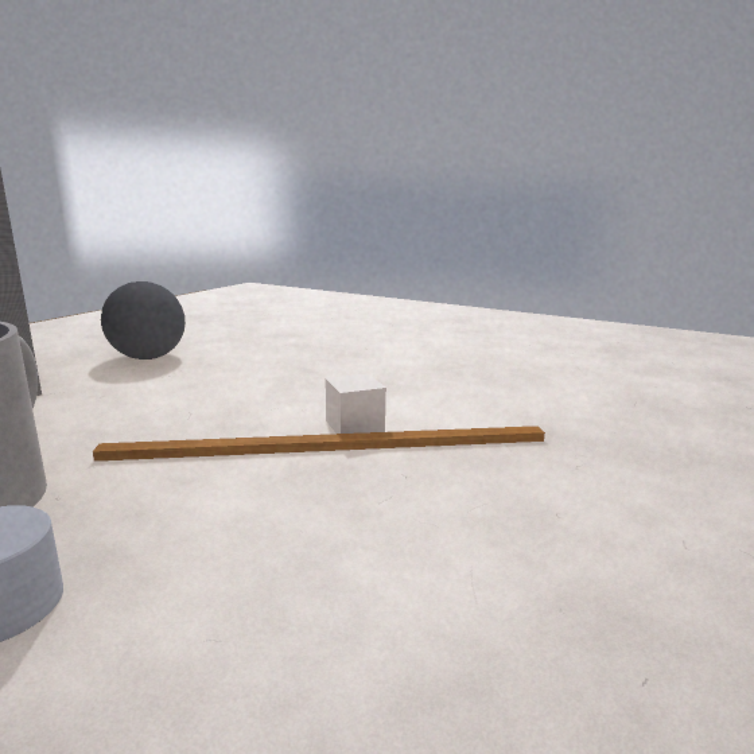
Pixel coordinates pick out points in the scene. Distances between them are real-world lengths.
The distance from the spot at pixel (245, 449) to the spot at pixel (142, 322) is 19 centimetres.
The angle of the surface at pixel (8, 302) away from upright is 0 deg.
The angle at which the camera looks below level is 18 deg.
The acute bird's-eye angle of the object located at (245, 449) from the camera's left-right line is 8 deg.
